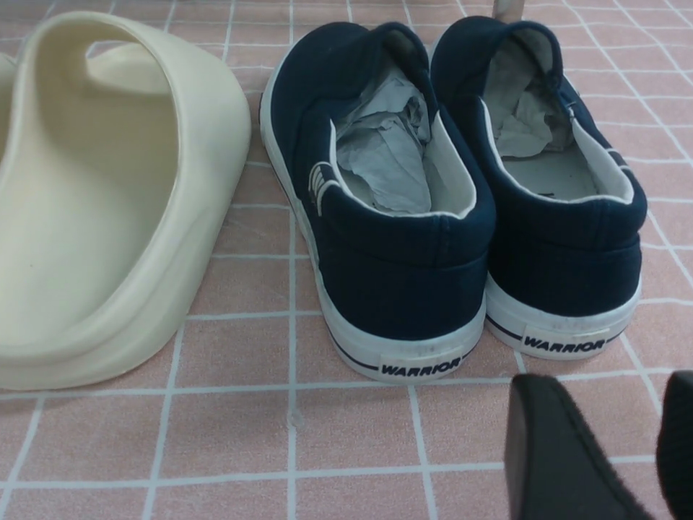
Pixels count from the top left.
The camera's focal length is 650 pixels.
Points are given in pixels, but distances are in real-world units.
**Question:** What's the as-the-crow-flies distance from the spot at pixel (210,445) to the spot at pixel (570,37)?
**Answer:** Approx. 418 mm

**Question:** Depth to the spot at pixel (570,37), please.
**Answer:** Approx. 505 mm

**Question:** dist the spot at pixel (598,168) to the spot at pixel (33,159)?
**Answer:** Approx. 259 mm

**Question:** please estimate depth for the spot at pixel (598,168)
**Answer:** Approx. 257 mm

**Question:** Need depth of the spot at pixel (210,445) from the camera.
**Answer:** Approx. 245 mm

**Question:** Is the spot at pixel (108,159) at less than 800 mm from the camera?
**Answer:** Yep

